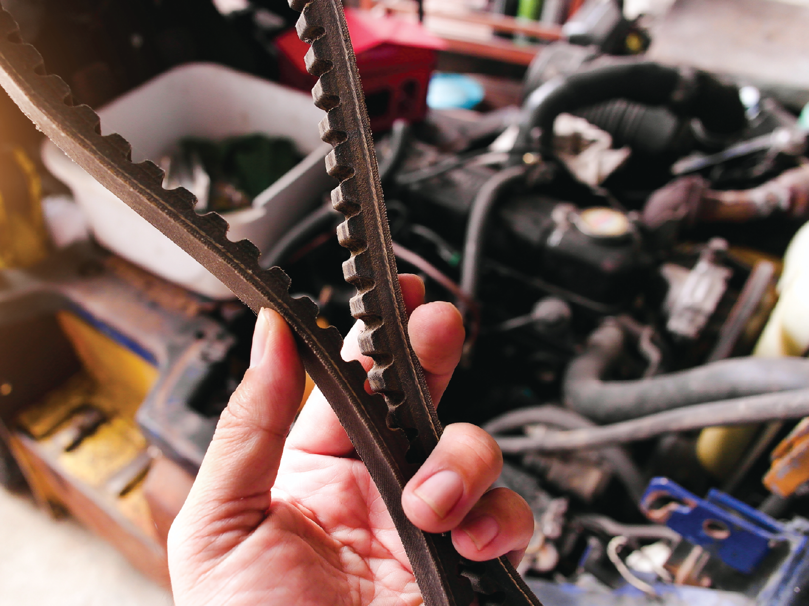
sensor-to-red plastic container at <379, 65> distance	790 mm
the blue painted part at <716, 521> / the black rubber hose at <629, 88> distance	446 mm
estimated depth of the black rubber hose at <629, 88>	678 mm
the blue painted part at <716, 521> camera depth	463 mm
